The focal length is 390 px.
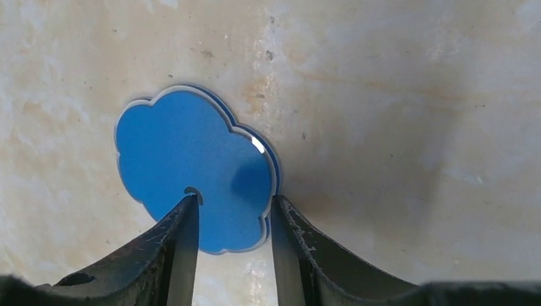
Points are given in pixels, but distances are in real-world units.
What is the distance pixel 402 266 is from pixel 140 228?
0.429 ft

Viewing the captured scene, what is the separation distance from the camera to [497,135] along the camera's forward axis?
110mm

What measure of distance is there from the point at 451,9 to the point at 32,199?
26.2 cm

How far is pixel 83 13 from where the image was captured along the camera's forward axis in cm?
17.3

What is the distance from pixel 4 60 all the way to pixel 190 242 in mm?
184

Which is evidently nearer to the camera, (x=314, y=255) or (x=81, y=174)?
(x=314, y=255)

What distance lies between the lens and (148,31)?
0.158 meters

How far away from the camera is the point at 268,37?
133mm

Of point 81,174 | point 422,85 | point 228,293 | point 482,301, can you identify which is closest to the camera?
point 482,301

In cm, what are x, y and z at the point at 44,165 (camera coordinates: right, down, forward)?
(-14.0, 0.8, 22.9)

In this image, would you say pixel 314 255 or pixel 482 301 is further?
pixel 314 255

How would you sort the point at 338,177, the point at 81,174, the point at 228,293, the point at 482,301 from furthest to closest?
the point at 81,174
the point at 228,293
the point at 338,177
the point at 482,301

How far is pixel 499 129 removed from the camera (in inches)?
4.30

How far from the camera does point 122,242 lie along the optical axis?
8.34 inches

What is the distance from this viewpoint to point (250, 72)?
0.462ft

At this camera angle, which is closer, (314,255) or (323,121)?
(314,255)

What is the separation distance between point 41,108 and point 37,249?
11.5 centimetres

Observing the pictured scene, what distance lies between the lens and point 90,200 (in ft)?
0.704

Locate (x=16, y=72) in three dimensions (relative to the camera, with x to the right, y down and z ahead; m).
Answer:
(-0.148, -0.047, 0.214)

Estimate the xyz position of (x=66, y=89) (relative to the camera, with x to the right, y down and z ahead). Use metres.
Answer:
(-0.107, -0.033, 0.196)

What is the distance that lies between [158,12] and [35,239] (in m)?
0.204

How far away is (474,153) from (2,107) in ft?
0.852

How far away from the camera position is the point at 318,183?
0.464 feet
